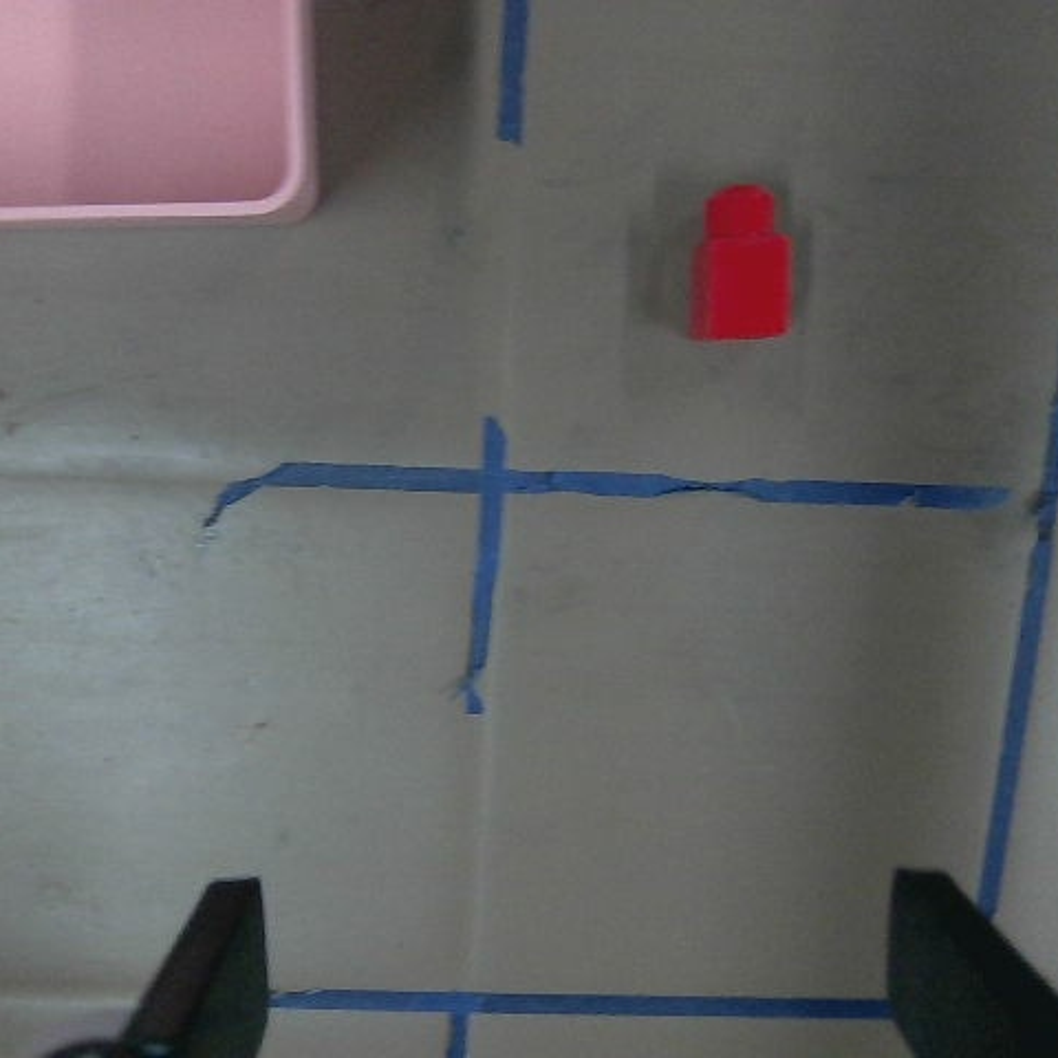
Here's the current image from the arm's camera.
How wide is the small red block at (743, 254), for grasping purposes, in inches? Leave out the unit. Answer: 1.4
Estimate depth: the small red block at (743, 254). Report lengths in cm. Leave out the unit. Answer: 37.8
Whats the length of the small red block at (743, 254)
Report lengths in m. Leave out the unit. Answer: 0.058
